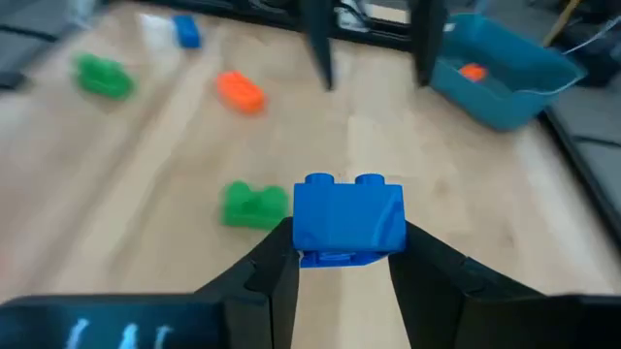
Q: Given a 0.08 m finger opening, is the orange block at [240, 92] narrow enough?
A) Yes
B) No
A: A) Yes
Q: Is the blue block at [347, 214] positioned on the right or on the left of the orange block at [240, 92], as seen in the image?
A) left
B) right
A: B) right
Q: Down or up in the picture: which way must the green block at [253, 208] go to end up at the orange block at [240, 92]?
A) down
B) up
A: B) up
